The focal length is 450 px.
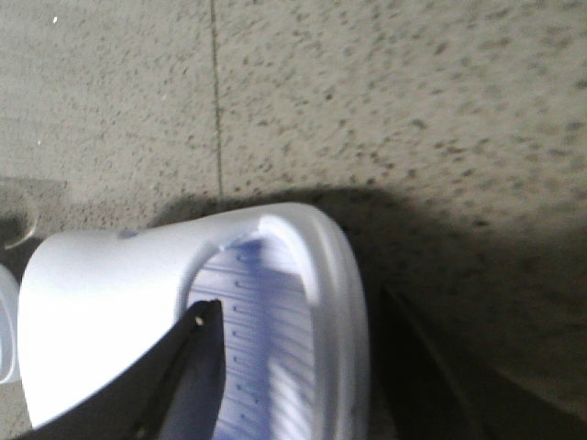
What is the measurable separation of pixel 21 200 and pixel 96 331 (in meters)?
0.26

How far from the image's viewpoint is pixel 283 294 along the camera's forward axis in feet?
0.43

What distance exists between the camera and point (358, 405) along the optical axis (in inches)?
4.14

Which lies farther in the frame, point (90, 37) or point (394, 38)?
point (90, 37)

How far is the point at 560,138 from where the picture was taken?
0.339 ft

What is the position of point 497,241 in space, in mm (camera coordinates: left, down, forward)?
(-51, 8, 112)

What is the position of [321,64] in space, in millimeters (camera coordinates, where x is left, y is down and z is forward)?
(-10, -48, 151)

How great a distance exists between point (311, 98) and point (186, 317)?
0.282 ft

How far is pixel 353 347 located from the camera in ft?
0.34

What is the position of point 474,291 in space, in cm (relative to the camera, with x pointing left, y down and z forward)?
(-4.7, 2.1, 11.6)

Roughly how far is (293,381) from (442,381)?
61mm

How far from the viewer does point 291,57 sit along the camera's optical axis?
160mm

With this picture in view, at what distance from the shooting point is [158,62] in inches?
8.62

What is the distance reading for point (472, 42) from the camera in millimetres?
117

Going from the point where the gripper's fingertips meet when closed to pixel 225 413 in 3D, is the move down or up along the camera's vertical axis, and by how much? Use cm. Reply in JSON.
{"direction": "down", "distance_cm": 3.2}

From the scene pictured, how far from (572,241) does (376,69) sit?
71 mm

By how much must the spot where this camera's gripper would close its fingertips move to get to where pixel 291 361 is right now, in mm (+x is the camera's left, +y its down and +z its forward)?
(3, 11, 12)

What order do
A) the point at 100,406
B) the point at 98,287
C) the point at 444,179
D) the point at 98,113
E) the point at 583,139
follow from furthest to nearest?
the point at 98,113 → the point at 98,287 → the point at 444,179 → the point at 583,139 → the point at 100,406

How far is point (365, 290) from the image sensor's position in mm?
137

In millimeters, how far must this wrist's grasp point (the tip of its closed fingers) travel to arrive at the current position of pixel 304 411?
24

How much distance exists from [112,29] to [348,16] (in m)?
0.16

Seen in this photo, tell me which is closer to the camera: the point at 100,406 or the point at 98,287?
the point at 100,406

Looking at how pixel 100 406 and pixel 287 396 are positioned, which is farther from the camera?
pixel 287 396

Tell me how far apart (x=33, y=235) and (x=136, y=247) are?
228mm

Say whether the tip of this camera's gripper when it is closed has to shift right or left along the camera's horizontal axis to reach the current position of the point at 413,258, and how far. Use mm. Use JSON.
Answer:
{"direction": "right", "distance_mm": 31}

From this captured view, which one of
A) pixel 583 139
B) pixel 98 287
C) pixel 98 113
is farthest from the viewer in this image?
pixel 98 113

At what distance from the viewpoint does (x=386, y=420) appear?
132 millimetres
